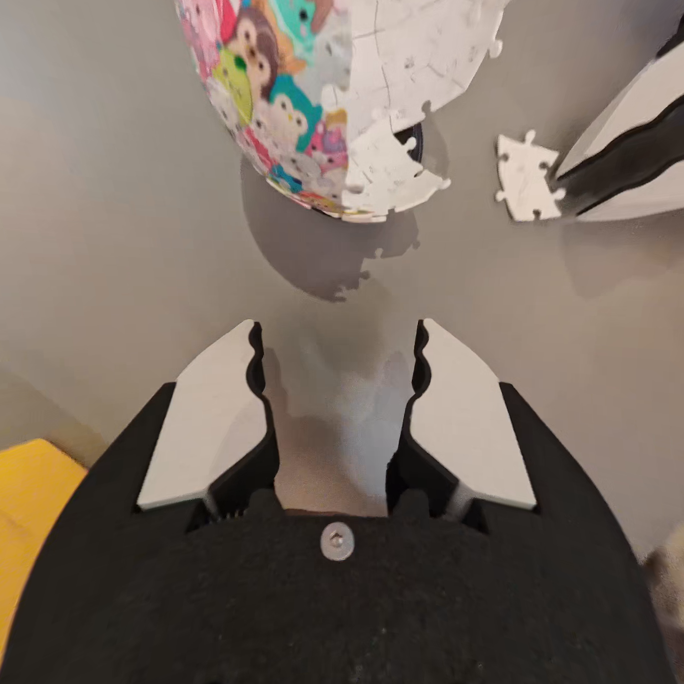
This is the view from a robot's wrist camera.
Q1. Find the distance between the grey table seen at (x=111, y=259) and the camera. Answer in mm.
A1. 170 mm

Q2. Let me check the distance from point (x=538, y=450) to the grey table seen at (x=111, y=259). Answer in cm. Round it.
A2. 22 cm

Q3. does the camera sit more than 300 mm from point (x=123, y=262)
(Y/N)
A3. N

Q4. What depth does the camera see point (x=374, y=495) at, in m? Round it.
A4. 0.20 m

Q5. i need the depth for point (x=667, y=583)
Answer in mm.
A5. 229 mm

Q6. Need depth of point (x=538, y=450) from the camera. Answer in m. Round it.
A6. 0.07 m

